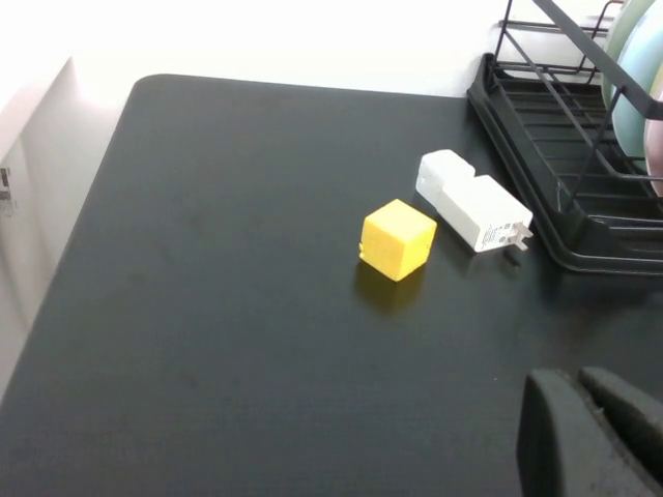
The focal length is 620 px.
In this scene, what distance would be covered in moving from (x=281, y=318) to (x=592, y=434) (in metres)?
0.314

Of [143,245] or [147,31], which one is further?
[147,31]

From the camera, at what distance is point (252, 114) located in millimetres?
607

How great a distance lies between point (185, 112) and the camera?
1.959 ft

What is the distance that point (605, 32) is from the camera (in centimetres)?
67.3

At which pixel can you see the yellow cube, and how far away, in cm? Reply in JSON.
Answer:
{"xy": [397, 239], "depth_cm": 41.6}

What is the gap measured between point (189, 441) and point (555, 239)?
12.06 inches

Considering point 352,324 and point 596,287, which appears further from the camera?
point 596,287

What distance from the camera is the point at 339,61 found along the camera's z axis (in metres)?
0.668

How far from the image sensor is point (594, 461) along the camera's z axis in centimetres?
7.9

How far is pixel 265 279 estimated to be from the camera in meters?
0.421

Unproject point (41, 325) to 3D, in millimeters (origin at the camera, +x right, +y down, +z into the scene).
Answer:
(-167, 41, 369)

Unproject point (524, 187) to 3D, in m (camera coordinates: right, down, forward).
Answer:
(0.167, -0.058, 0.533)

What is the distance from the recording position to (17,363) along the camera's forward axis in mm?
345

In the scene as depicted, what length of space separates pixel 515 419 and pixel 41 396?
255mm

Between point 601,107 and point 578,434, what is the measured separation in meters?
0.667

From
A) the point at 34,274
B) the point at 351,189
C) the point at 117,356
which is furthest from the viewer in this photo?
the point at 34,274

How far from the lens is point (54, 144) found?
0.704m
